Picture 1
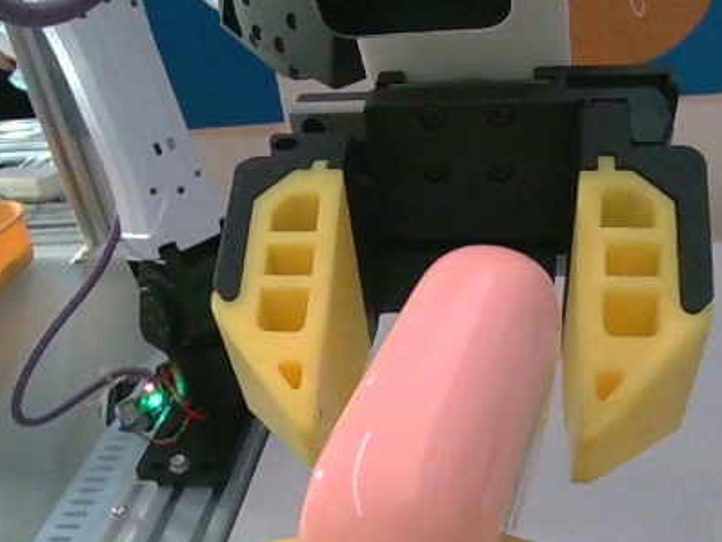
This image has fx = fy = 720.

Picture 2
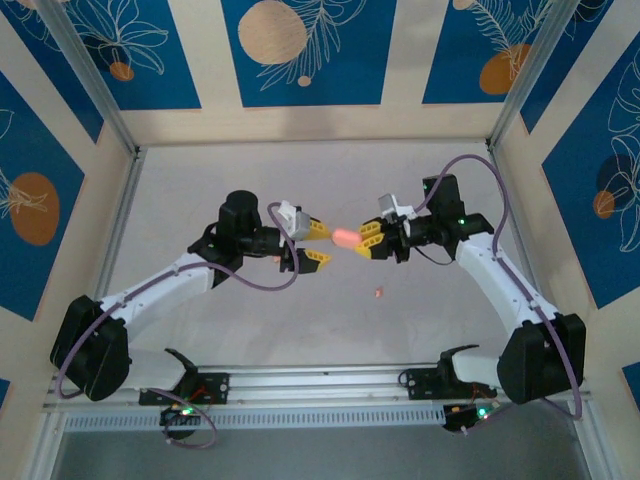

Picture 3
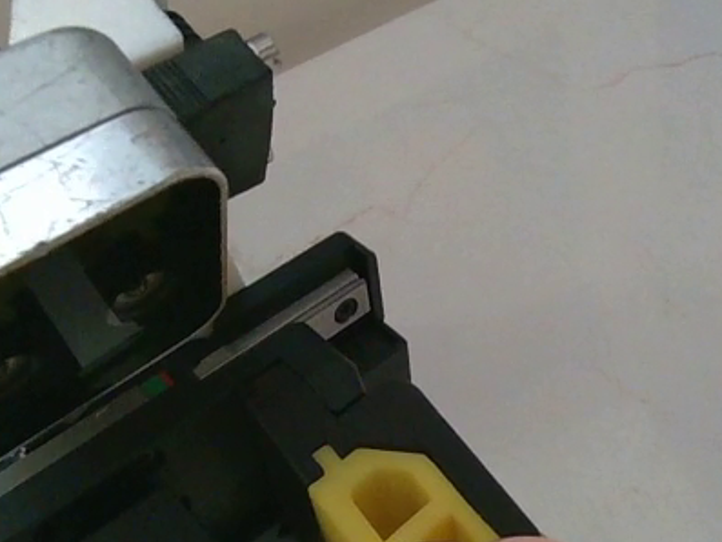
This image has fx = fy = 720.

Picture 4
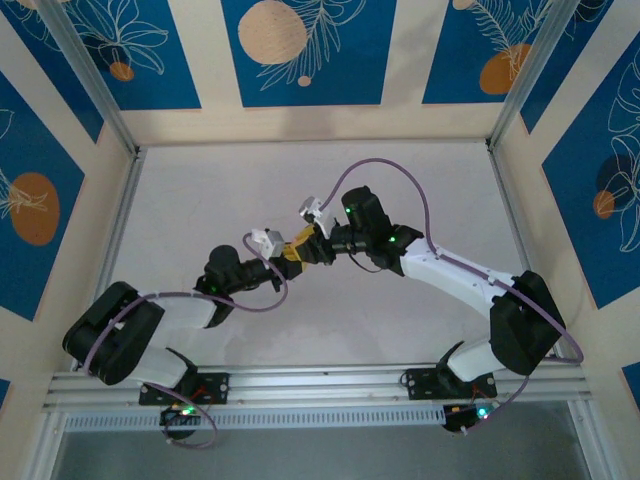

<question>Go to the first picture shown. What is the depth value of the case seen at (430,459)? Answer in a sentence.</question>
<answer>The case seen at (430,459) is at a depth of 7.1 cm.</answer>
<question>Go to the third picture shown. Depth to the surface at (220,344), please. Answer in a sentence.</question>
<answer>The surface at (220,344) lies at roughly 13.5 cm from the camera.</answer>
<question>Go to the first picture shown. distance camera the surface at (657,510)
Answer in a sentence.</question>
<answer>The camera is separated from the surface at (657,510) by 42.5 cm.</answer>
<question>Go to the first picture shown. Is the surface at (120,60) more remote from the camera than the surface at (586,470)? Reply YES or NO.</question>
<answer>YES</answer>
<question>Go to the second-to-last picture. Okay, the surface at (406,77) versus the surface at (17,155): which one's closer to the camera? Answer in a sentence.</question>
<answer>Between the surface at (17,155) and the surface at (406,77), the nearer to the camera turns out to be the surface at (17,155).</answer>
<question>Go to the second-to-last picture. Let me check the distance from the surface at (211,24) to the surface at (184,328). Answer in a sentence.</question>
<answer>The surface at (211,24) and the surface at (184,328) sit about 56.4 cm from each other.</answer>
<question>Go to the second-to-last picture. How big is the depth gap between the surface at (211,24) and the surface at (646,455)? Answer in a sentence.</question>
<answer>Depth-wise, the surface at (211,24) exceeds the surface at (646,455) by 32.2 cm.</answer>
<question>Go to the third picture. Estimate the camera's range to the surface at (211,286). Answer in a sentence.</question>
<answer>The scene depth at the surface at (211,286) is 9.5 cm.</answer>
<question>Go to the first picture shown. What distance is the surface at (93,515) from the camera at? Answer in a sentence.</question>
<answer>The picture puts the surface at (93,515) at a depth of 48.5 cm.</answer>
